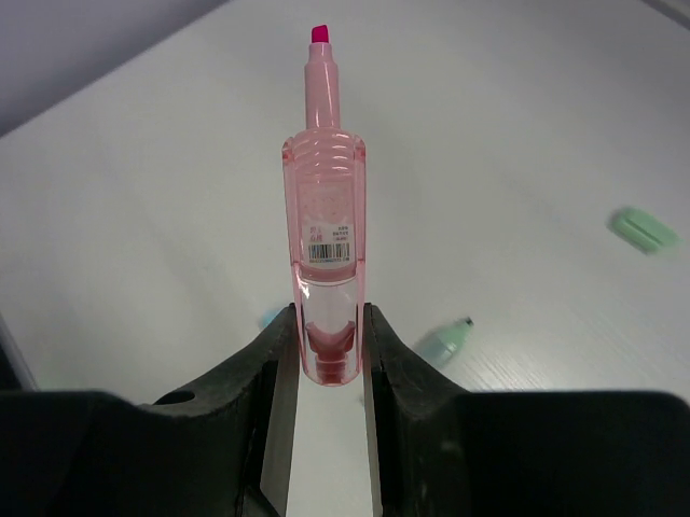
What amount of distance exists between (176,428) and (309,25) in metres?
0.50

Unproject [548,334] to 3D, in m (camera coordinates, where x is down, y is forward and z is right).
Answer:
(0.057, 0.332, 0.157)

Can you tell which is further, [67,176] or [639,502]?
[67,176]

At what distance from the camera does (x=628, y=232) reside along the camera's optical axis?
350 mm

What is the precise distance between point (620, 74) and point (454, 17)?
179 mm

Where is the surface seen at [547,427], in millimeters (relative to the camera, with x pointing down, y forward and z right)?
(13, 32, 15)

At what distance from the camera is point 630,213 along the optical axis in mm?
348

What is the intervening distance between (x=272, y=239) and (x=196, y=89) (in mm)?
194

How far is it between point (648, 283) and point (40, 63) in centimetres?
60.8

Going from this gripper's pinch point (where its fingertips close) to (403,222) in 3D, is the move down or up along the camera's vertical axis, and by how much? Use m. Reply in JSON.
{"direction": "up", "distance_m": 0.053}

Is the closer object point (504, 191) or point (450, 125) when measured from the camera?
point (504, 191)

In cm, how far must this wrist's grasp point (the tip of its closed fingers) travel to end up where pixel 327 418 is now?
19.5

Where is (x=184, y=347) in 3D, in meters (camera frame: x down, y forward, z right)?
(0.069, 0.341, -0.130)

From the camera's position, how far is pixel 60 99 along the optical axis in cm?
46.8

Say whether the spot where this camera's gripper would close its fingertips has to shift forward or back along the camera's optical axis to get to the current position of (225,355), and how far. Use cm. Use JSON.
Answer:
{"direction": "forward", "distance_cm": 18.8}

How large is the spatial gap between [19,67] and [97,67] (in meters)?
0.07

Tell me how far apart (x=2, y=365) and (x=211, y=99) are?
0.30 meters

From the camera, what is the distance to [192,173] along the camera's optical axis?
0.40 metres

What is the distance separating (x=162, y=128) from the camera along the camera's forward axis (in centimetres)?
42.1

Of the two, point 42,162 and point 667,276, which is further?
point 42,162

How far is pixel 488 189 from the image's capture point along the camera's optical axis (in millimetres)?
380

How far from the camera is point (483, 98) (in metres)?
0.42

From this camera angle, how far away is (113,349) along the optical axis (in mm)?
343

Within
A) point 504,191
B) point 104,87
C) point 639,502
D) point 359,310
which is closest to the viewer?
point 639,502

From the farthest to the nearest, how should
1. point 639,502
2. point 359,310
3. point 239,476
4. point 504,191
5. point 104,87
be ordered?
point 104,87
point 504,191
point 359,310
point 239,476
point 639,502

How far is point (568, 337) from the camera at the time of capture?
1.083 feet

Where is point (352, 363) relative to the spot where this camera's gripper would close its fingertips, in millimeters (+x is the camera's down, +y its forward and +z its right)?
(16, -2, 7)
